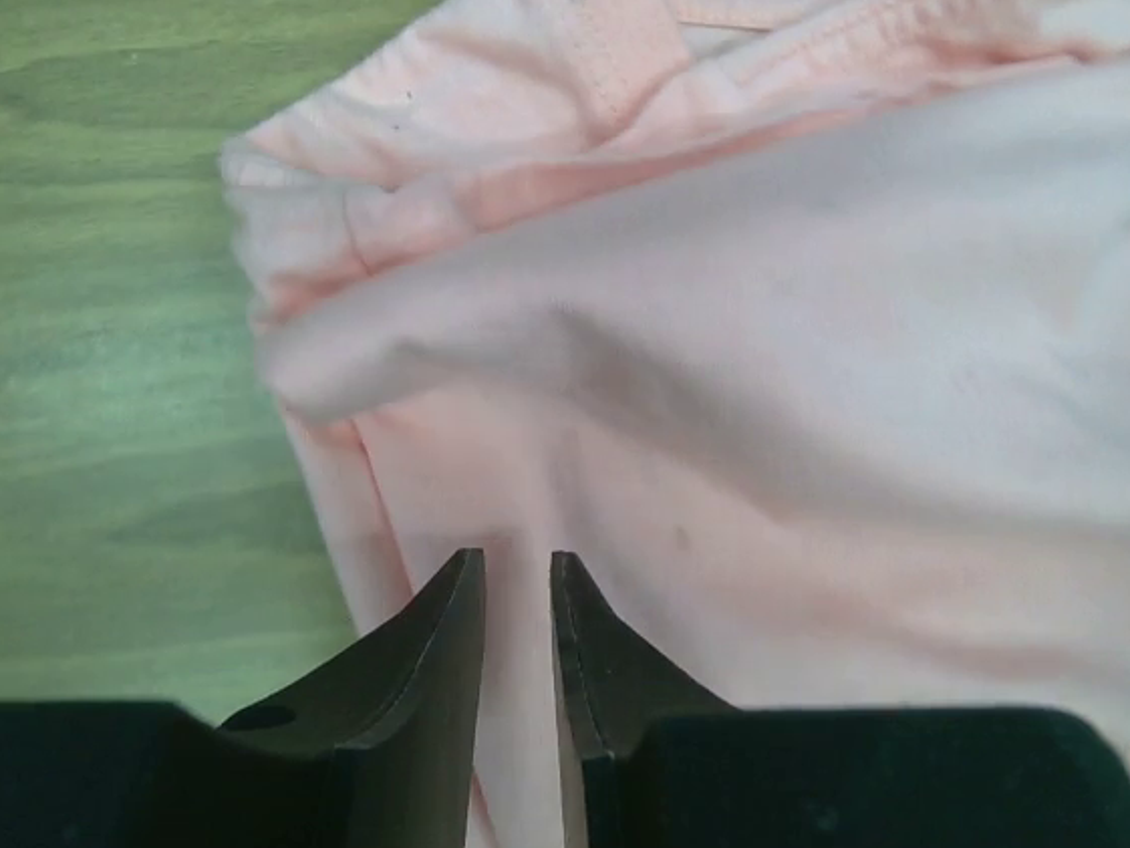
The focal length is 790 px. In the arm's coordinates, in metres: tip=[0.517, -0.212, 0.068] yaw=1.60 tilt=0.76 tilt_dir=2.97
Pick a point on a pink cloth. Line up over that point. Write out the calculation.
Pink cloth: pixel (778, 309)
Spot straight below the gripper: (504, 548)
Error right in the image ≈ 0.052 m
Error up in the image ≈ 0.048 m
Image right, in the arm's axes = (cos(yaw), sin(yaw)) = (cos(1.60), sin(1.60)) = (-0.029, 1.000)
Image up, in the arm's axes = (-sin(yaw), cos(yaw)) = (-1.000, -0.029)
Move = error right * image right + error up * image up = 0.052 * (-0.029, 1.000) + 0.048 * (-1.000, -0.029) = (-0.050, 0.051) m
Target = tip + move = (0.517, -0.212) + (-0.050, 0.051) = (0.467, -0.161) m
Distance to move = sqrt((-0.050)^2 + 0.051^2) = 0.071 m
Lined up before the move (within 0.02 m)? 0.071 >= 0.02, so no
